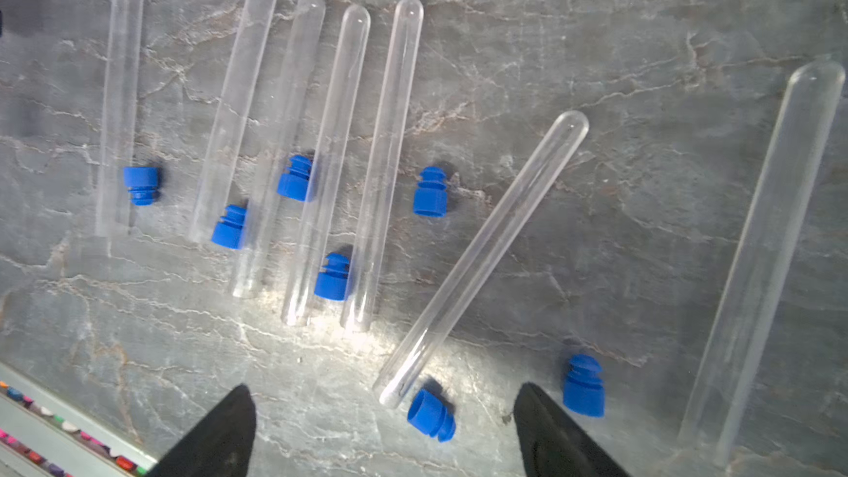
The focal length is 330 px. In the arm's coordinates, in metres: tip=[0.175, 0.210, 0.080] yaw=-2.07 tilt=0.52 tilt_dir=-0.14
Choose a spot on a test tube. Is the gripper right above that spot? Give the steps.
Test tube: pixel (407, 16)
Going straight down, the gripper lands at: (412, 333)
Error right in the picture ≈ -0.003 m
Error up in the picture ≈ 0.147 m
Picture right, in the arm's axes = (cos(yaw), sin(yaw)) = (cos(-2.07), sin(-2.07)) = (-0.479, -0.878)
Picture up, in the arm's axes = (-sin(yaw), cos(yaw)) = (0.878, -0.479)
Move = error right × picture right + error up × picture up = -0.003 × (-0.479, -0.878) + 0.147 × (0.878, -0.479) = (0.131, -0.068) m
Goal = tip + move = (0.175, 0.210) + (0.131, -0.068) = (0.306, 0.142) m
Length of the move = √(0.131² + (-0.068)²) = 0.148 m
Lined up (within 0.02 m)? 0.148 ≥ 0.02, so no
